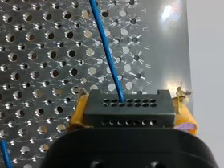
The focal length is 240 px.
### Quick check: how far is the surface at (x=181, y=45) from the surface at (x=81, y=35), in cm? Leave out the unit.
11.3

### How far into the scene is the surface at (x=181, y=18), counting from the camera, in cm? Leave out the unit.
27.0

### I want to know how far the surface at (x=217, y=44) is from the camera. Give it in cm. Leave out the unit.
28.1

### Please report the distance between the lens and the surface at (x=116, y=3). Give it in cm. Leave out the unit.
26.5

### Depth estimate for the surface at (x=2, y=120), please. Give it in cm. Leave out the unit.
26.6

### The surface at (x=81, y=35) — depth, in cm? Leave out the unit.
26.5

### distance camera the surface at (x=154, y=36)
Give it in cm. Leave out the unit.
26.9

